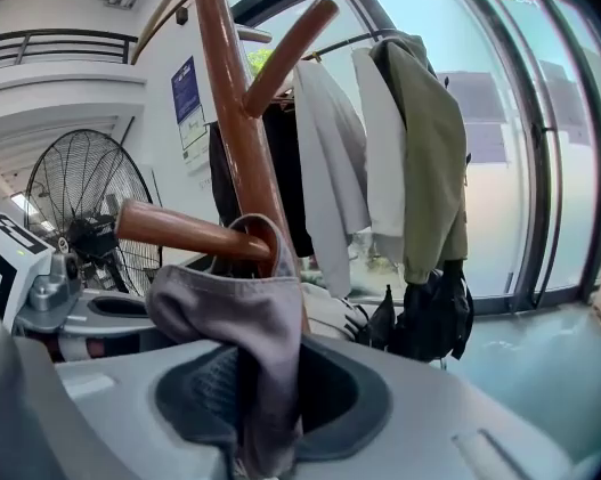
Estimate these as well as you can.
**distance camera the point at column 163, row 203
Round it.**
Approx. 129 centimetres

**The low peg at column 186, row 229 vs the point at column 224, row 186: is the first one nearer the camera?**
Yes

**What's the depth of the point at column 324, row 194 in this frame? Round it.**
Approx. 47 centimetres

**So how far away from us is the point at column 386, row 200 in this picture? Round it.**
Approx. 39 centimetres

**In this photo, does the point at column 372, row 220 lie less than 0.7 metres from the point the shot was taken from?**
Yes

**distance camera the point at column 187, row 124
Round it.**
Approx. 88 centimetres

